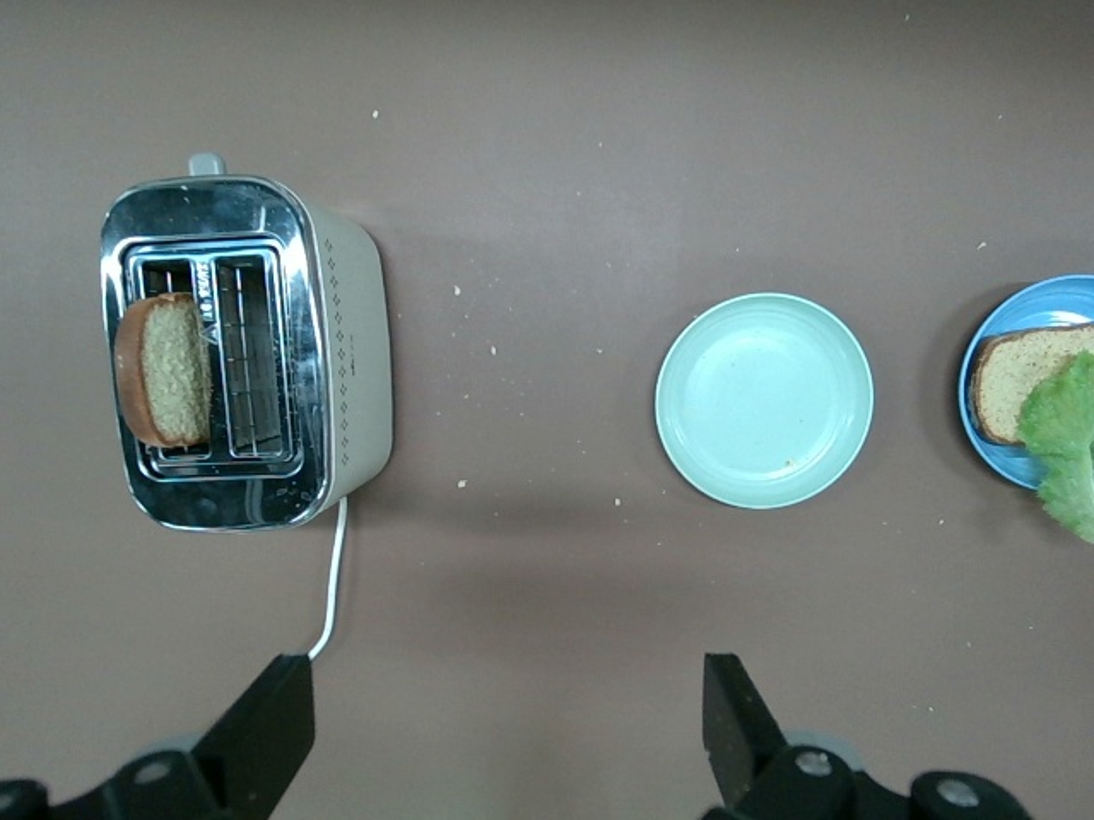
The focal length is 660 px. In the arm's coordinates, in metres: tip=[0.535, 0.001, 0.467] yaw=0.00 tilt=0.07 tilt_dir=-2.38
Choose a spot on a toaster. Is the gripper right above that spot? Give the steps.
Toaster: at (282, 274)
Spot straight below the gripper: (568, 413)
Offset right in the picture ~ -0.186 m
Offset up in the picture ~ 0.123 m
Picture right, in the arm's axes = (cos(yaw), sin(yaw)) = (cos(0.00), sin(0.00)) = (1.000, 0.000)
Picture up, in the arm's axes = (-sin(yaw), cos(yaw)) = (0.000, 1.000)
Move = offset right * picture right + offset up * picture up = -0.186 * (1.000, 0.000) + 0.123 * (0.000, 1.000) = (-0.186, 0.123) m
Target = tip + move = (0.535, 0.001) + (-0.186, 0.123) = (0.349, 0.124) m
Distance to move = sqrt((-0.186)**2 + 0.123**2) = 0.223 m
Lined up (within 0.02 m)? 0.223 >= 0.02, so no
